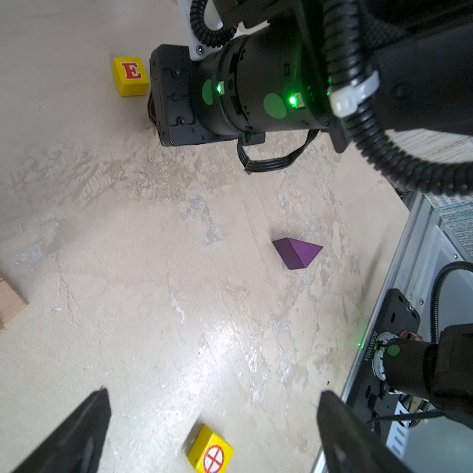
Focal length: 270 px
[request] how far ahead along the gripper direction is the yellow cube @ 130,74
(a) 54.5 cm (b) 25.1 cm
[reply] b
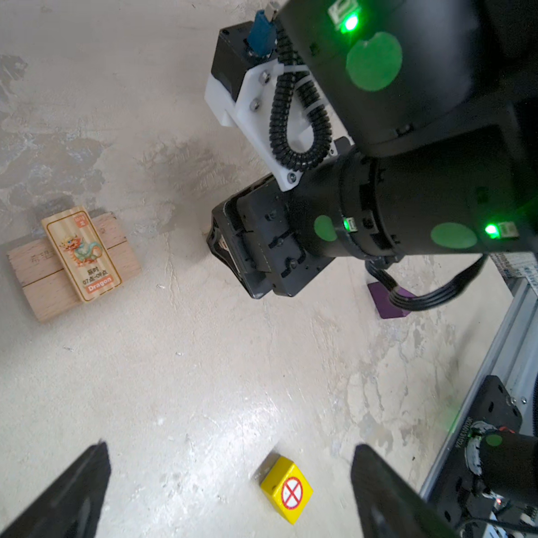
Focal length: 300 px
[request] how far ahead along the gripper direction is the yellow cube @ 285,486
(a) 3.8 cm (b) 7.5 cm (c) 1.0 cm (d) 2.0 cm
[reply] b
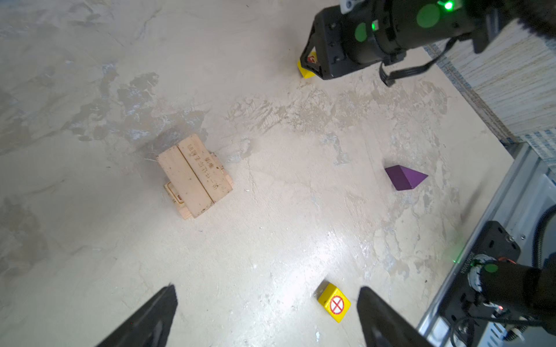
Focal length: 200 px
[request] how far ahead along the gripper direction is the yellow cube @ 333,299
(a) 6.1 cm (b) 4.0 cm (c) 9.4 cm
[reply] c
